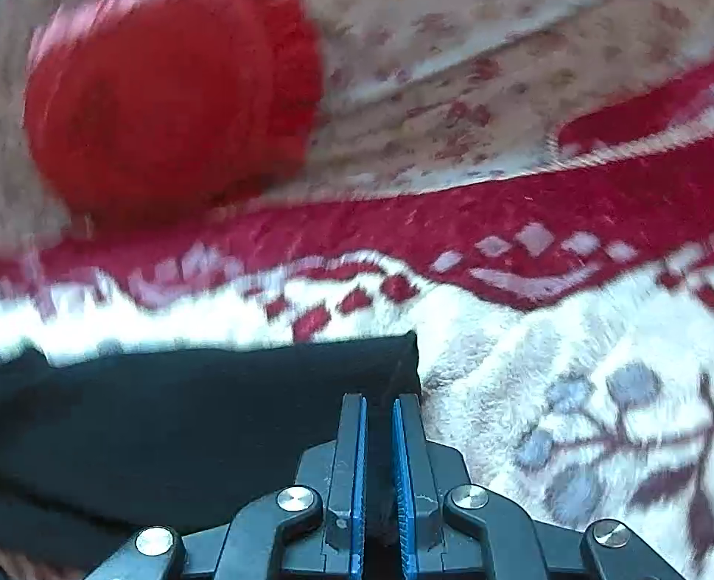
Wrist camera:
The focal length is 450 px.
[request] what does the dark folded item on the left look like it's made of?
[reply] fabric
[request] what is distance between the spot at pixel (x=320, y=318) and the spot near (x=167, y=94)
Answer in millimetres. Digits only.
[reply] 307
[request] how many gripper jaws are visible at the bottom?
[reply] two
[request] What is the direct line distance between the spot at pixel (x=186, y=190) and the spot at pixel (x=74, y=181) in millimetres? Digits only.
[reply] 165
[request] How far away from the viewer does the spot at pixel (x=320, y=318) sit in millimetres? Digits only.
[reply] 275
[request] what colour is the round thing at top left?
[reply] red
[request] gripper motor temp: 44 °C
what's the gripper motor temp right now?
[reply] 44 °C
